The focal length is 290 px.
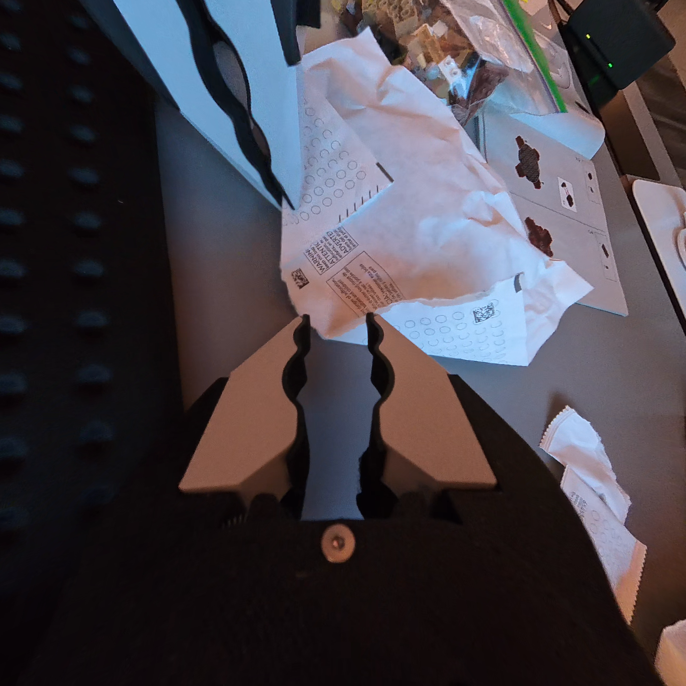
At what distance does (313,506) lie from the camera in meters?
0.144

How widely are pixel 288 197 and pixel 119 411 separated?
0.131 metres

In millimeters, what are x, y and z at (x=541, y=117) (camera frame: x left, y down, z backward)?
(-209, -237, -303)

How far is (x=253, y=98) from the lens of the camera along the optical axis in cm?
12.6

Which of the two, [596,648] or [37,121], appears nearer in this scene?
[596,648]

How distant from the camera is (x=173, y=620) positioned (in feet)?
0.137

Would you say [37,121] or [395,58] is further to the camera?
[395,58]

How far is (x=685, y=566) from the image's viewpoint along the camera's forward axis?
231 millimetres

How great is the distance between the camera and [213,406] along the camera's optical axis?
8.3 centimetres

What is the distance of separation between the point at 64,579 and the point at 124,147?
0.563 feet

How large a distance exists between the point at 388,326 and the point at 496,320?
0.083 metres

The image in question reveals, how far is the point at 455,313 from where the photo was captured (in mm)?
159

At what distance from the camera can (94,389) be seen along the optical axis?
107 millimetres

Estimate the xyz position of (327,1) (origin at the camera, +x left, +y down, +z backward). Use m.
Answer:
(0.013, -0.283, -0.238)

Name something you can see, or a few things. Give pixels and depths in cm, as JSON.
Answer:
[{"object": "grey table", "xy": [230, 259], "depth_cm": 15.8}]

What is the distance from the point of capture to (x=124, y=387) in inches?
4.37

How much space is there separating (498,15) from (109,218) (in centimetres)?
33.0
